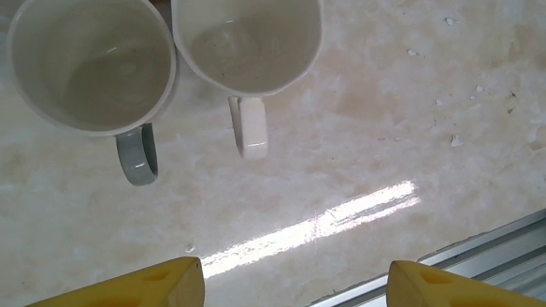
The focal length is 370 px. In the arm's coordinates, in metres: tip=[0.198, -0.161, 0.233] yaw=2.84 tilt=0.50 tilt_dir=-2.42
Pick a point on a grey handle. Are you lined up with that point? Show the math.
Grey handle: at (136, 158)
Where the gripper would land: (223, 174)
Offset right in the picture ≈ -0.057 m
Offset up in the picture ≈ 0.020 m
Picture right, in the arm's axes = (cos(yaw), sin(yaw)) = (cos(2.84), sin(2.84)) = (-0.955, 0.297)
Picture up, in the arm's axes = (-sin(yaw), cos(yaw)) = (-0.297, -0.955)
Move = offset right × picture right + offset up × picture up = -0.057 × (-0.955, 0.297) + 0.020 × (-0.297, -0.955) = (0.048, -0.036) m
Target = tip + move = (0.198, -0.161) + (0.048, -0.036) = (0.246, -0.197) m
Distance to move = √(0.048² + (-0.036)²) = 0.060 m
Lined up (within 0.02 m)? 0.060 ≥ 0.02, so no
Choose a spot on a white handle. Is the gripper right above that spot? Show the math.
White handle: at (252, 129)
Where the gripper would land: (223, 174)
Offset right in the picture ≈ 0.008 m
Offset up in the picture ≈ 0.037 m
Picture right, in the arm's axes = (cos(yaw), sin(yaw)) = (cos(2.84), sin(2.84)) = (-0.955, 0.297)
Picture up, in the arm's axes = (-sin(yaw), cos(yaw)) = (-0.297, -0.955)
Move = offset right × picture right + offset up × picture up = 0.008 × (-0.955, 0.297) + 0.037 × (-0.297, -0.955) = (-0.019, -0.033) m
Target = tip + move = (0.198, -0.161) + (-0.019, -0.033) = (0.179, -0.194) m
Distance to move = √((-0.019)² + (-0.033)²) = 0.038 m
Lined up (within 0.02 m)? 0.038 ≥ 0.02, so no
